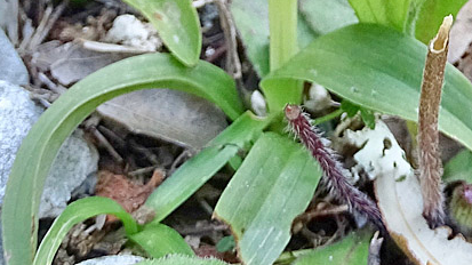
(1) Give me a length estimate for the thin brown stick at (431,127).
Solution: 4.0 centimeters
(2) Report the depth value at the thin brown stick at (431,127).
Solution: 19.6 centimeters
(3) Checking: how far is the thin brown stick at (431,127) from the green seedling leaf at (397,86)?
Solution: 1.5 centimeters
